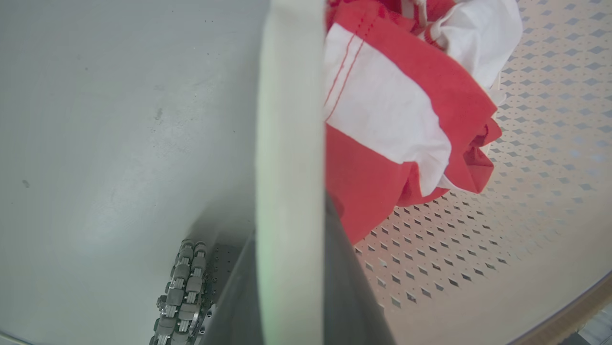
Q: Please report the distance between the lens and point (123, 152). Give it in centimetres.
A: 35 centimetres
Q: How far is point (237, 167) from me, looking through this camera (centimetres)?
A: 41 centimetres
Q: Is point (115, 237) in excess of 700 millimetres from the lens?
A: nope
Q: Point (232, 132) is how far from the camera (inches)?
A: 15 inches
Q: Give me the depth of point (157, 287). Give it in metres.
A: 0.45 metres
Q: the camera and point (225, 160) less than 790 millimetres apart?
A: yep
